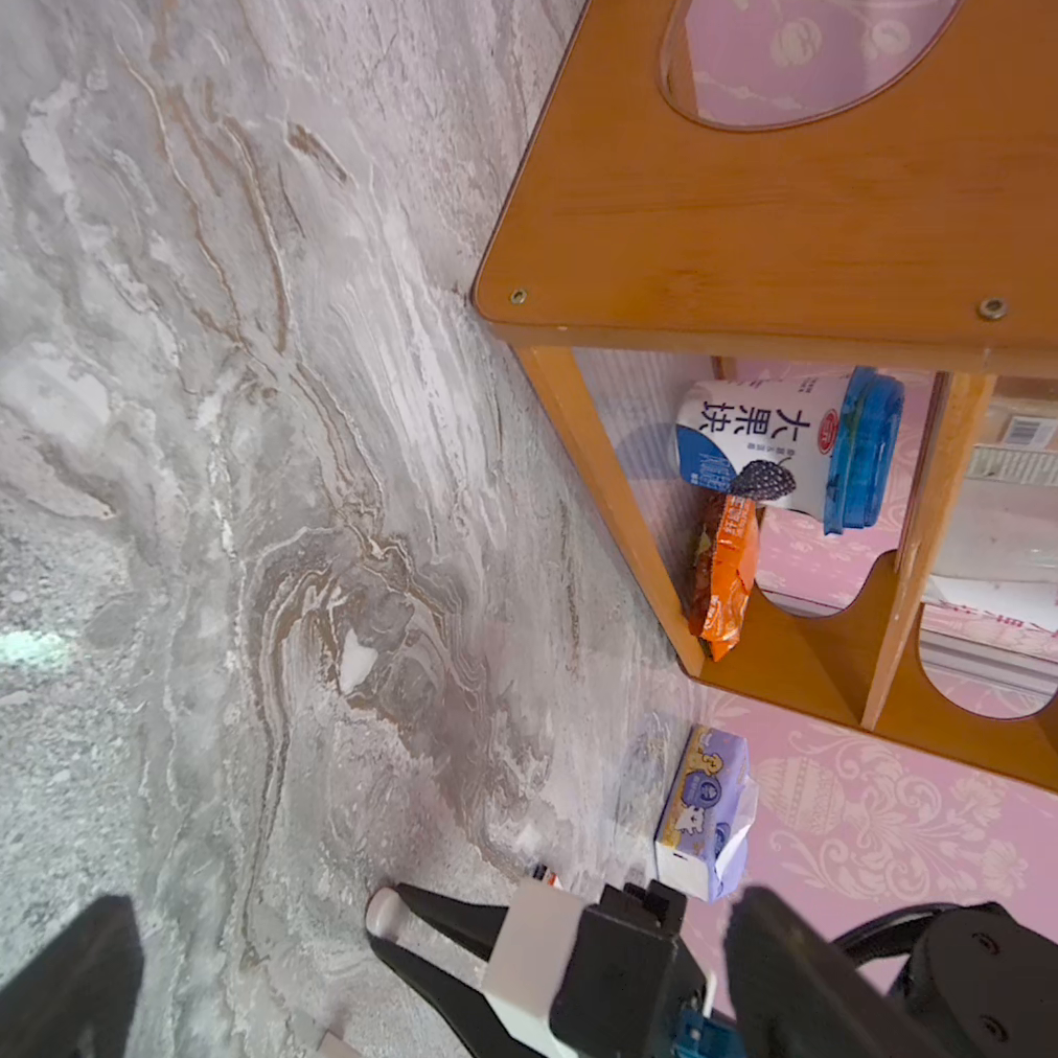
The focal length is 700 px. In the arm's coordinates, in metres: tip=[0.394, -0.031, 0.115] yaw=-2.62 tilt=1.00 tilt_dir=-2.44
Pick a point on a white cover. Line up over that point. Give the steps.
White cover: at (388, 910)
Spot straight below the gripper: (35, 694)
Error right in the picture ≈ 0.108 m
Error up in the picture ≈ -0.142 m
Picture right, in the arm's axes = (cos(yaw), sin(yaw)) = (cos(-2.62), sin(-2.62)) = (-0.867, -0.498)
Picture up, in the arm's axes = (-sin(yaw), cos(yaw)) = (0.498, -0.867)
Move = error right · picture right + error up · picture up = 0.108 · (-0.867, -0.498) + (-0.142) · (0.498, -0.867) = (-0.164, 0.069) m
Target = tip + move = (0.394, -0.031) + (-0.164, 0.069) = (0.230, 0.038) m
Distance to move = √((-0.164)² + 0.069²) = 0.178 m
Lined up already (within 0.02 m)? 0.178 ≥ 0.02, so no
